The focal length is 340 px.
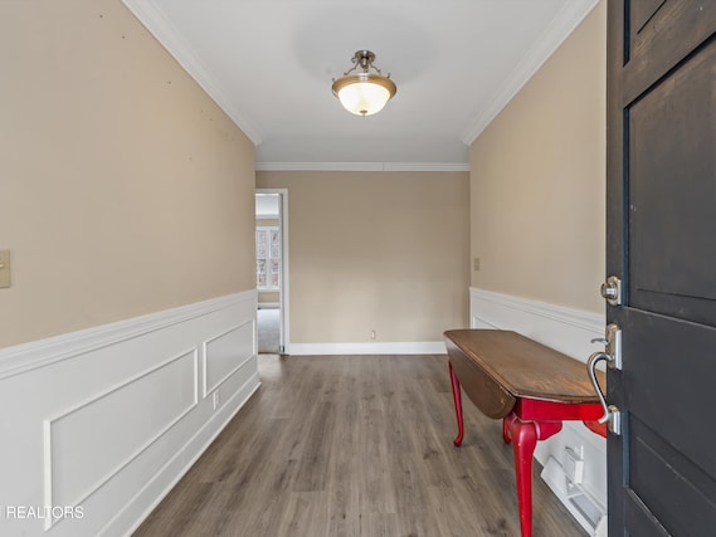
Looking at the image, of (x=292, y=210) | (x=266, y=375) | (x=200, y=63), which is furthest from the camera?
(x=292, y=210)

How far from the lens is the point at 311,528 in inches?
61.5

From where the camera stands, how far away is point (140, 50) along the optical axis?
1.71 meters

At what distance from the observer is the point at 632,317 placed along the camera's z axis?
2.47 feet

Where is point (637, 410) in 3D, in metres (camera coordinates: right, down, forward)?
(0.63, 0.32, 0.74)

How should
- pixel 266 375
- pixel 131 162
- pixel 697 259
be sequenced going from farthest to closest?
pixel 266 375 > pixel 131 162 > pixel 697 259

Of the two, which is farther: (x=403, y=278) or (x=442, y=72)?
(x=403, y=278)

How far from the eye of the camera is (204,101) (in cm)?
235

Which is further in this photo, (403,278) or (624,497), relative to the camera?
(403,278)

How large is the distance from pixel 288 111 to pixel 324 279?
213cm

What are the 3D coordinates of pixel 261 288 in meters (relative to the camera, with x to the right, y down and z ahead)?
(-2.63, 0.55, 9.47)

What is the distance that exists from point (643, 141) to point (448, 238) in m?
3.69

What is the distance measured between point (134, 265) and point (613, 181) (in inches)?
74.2

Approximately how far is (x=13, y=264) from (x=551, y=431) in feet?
6.50

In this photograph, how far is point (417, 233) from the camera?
4.37 meters

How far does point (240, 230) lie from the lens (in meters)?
3.02

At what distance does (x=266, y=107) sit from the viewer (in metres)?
2.77

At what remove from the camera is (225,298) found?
264 cm

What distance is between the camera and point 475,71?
2221 millimetres

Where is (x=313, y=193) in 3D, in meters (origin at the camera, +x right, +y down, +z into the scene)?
(-0.55, -0.96, 4.36)

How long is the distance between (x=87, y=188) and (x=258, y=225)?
801cm

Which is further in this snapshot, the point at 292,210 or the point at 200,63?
the point at 292,210

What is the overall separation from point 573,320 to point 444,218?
284 cm
